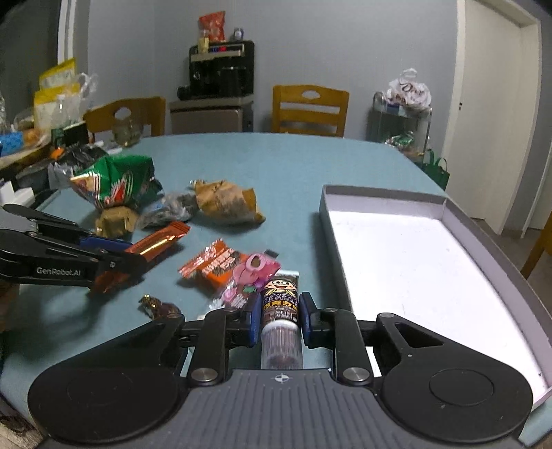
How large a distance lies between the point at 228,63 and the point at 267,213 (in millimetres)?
1357

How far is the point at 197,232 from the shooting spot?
0.29m

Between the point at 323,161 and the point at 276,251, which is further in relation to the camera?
the point at 323,161

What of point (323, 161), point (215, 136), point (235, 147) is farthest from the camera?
point (215, 136)

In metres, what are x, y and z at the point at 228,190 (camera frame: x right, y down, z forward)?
(-0.063, -0.052, 0.291)

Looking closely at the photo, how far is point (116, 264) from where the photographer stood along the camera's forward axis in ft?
0.55

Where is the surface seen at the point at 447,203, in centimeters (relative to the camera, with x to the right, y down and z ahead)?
(23.8, -4.6, 31.4)

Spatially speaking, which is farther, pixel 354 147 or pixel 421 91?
pixel 421 91

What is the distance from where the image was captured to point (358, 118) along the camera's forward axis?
4.739 ft

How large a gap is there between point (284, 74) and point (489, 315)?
1572mm

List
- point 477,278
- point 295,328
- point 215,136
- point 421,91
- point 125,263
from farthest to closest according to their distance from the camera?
point 421,91 → point 215,136 → point 477,278 → point 125,263 → point 295,328

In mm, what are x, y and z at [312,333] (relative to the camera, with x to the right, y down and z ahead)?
(12, 39, 98)

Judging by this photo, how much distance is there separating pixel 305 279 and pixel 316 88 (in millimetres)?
1342

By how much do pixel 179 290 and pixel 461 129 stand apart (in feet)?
6.78

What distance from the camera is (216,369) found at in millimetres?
59

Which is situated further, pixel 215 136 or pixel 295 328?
pixel 215 136

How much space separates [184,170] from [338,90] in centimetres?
113.0

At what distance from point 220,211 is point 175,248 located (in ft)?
0.22

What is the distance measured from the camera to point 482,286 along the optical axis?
216mm

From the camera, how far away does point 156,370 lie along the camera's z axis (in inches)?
2.13

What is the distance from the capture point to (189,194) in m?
0.30

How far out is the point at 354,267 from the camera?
0.24 meters

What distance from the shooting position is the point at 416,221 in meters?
0.32
